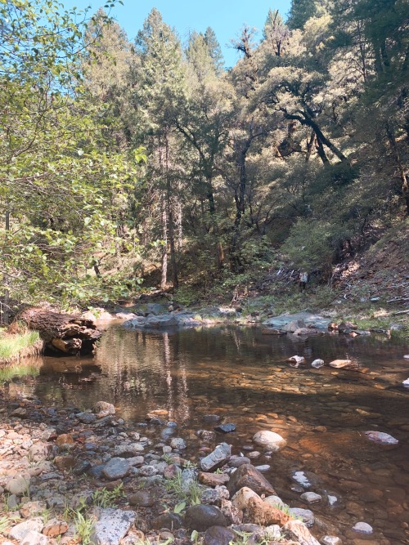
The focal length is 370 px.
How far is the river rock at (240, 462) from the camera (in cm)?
422.3
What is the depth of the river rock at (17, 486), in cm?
338.9
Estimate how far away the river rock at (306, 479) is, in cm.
387.3
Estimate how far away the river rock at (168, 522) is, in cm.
299.4
